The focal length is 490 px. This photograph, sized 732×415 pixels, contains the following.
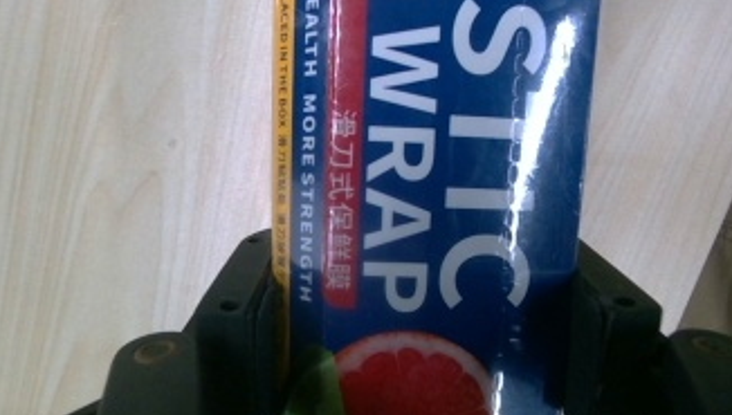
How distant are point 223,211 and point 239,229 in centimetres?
1.0

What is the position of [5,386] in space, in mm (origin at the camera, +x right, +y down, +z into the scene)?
(-167, 83, 217)

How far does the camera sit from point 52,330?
0.214 m

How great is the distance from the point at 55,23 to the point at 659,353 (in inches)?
8.93

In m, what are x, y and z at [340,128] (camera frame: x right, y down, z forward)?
(-0.004, -0.012, 0.077)

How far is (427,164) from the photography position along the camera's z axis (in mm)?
77

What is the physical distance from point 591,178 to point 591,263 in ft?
0.448

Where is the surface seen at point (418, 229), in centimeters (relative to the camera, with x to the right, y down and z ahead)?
(0.8, 0.4, 7.7)

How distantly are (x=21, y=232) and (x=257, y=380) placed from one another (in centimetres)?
18.8

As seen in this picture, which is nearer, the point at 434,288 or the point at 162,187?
the point at 434,288

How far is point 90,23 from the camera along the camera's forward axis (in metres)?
0.194

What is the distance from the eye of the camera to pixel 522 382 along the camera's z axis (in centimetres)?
8.0

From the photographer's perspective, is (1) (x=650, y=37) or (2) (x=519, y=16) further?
(1) (x=650, y=37)

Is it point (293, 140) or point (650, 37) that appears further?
point (650, 37)

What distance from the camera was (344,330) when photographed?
3.07 inches

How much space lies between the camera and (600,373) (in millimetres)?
72

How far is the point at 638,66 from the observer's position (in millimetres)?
202

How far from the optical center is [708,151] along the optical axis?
20.8cm

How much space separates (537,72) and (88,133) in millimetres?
188

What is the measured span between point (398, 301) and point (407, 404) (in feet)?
0.056

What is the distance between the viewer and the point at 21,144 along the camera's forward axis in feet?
0.658
